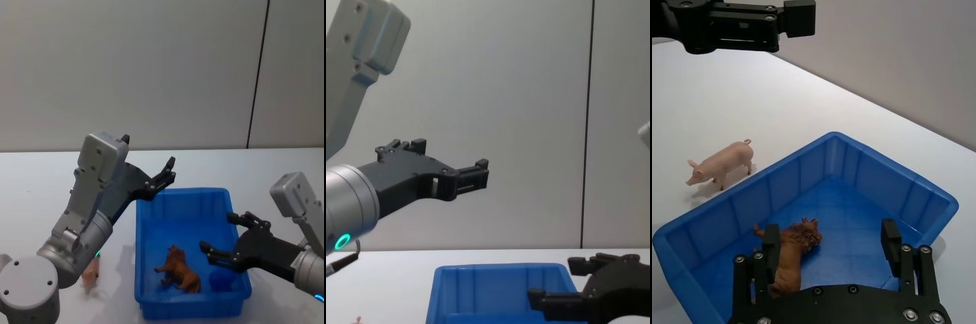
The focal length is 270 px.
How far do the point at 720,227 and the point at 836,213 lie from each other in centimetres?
13.8

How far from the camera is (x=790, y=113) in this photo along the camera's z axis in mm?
520

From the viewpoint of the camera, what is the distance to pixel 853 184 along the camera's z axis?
36.5 centimetres

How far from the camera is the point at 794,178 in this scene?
32.9 centimetres

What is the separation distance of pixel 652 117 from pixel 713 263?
0.346 metres

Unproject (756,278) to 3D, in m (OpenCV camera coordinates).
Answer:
(-0.029, 0.059, 0.135)

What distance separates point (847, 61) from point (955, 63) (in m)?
0.230

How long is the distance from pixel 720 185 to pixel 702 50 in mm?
245

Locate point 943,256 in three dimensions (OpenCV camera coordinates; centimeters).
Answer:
(14.9, 10.9, 29.8)

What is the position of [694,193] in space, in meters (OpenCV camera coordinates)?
(-0.159, 0.043, 0.360)

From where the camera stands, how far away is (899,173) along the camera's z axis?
0.301 meters

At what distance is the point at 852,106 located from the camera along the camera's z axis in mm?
548

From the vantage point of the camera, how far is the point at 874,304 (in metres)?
0.103

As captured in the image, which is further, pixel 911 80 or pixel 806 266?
pixel 911 80

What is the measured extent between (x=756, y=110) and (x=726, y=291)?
0.351 m

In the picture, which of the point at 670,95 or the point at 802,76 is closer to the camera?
the point at 670,95

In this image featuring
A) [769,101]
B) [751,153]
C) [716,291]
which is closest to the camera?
[716,291]

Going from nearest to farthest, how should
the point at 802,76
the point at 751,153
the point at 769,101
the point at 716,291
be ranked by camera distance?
the point at 716,291 < the point at 751,153 < the point at 769,101 < the point at 802,76

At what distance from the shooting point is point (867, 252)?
299mm

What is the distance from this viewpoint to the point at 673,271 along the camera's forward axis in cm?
20.4

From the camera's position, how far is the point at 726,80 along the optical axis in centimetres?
61.1

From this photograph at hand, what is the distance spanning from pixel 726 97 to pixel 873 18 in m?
0.329
